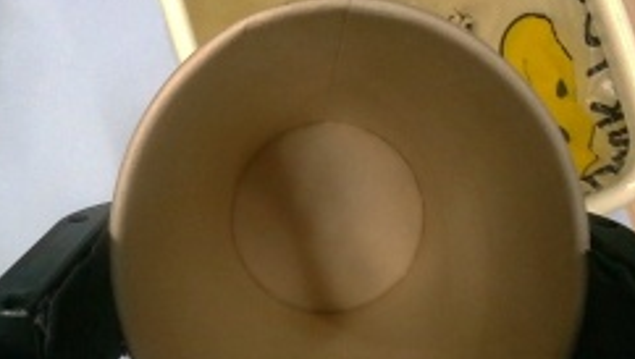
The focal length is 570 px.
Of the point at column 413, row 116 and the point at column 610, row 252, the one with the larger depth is the point at column 413, row 116.
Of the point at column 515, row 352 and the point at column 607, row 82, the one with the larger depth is the point at column 607, row 82.
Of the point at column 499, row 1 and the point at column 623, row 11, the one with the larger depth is the point at column 499, row 1.
